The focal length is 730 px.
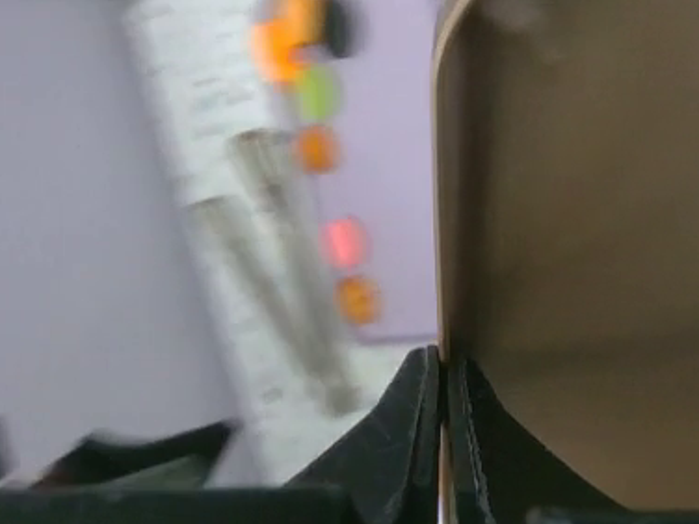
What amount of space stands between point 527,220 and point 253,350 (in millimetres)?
742

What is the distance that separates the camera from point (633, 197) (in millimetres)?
125

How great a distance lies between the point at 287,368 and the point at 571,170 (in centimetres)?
68.9

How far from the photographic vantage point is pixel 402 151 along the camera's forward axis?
1.806 feet

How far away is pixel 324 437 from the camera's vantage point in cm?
76.2

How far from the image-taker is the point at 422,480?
81 mm

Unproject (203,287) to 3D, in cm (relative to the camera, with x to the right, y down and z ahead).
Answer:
(-17.6, 3.1, 92.8)

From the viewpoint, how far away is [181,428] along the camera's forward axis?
2.937 feet

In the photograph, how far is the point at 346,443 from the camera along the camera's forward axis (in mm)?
93

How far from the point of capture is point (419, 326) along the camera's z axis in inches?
22.95

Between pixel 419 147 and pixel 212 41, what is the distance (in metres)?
0.32

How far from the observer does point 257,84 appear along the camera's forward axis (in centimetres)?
70.4

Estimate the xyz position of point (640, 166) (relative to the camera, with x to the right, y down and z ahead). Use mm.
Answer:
(51, -17, 122)

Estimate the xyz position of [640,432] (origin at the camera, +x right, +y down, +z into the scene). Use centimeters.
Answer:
(6.2, 3.6, 14.9)

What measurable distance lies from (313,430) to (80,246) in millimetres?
336

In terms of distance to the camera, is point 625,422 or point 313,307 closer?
point 625,422

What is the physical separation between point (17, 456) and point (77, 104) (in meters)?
0.39

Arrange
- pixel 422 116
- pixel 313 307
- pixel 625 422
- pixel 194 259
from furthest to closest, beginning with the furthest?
1. pixel 194 259
2. pixel 313 307
3. pixel 422 116
4. pixel 625 422

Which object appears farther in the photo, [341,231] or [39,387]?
[39,387]

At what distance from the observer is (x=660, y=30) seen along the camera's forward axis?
112 mm

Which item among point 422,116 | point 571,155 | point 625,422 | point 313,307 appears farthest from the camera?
point 313,307

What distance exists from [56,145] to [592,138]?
0.83 meters
